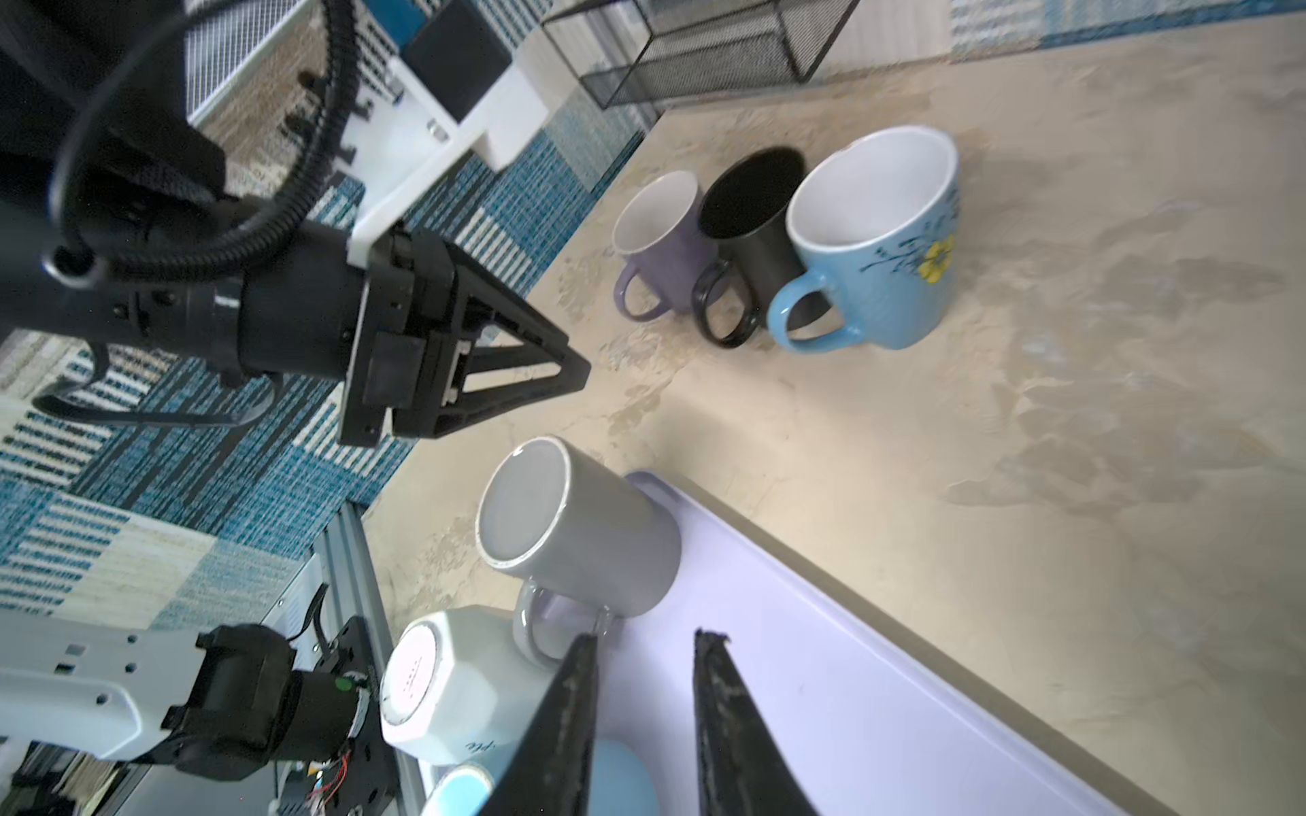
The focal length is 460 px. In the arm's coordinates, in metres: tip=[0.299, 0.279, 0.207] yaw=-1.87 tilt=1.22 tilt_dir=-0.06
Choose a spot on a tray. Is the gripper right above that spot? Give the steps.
Tray: at (847, 672)
Going straight down, the gripper lands at: (856, 739)
Error right in the image ≈ 0.003 m
Error up in the image ≈ 0.027 m
Image right, in the arm's axes = (cos(yaw), sin(yaw)) = (cos(-1.87), sin(-1.87)) = (-0.295, -0.956)
Image up, in the arm's axes = (-sin(yaw), cos(yaw)) = (0.956, -0.295)
Move = error right × image right + error up × image up = 0.003 × (-0.295, -0.956) + 0.027 × (0.956, -0.295) = (0.025, -0.011) m
New position = tip + move = (0.299, 0.279) + (0.025, -0.011) = (0.324, 0.268) m
Distance to move = √(0.025² + (-0.011)²) = 0.027 m
Lined up (within 0.02 m)? 0.027 ≥ 0.02, so no
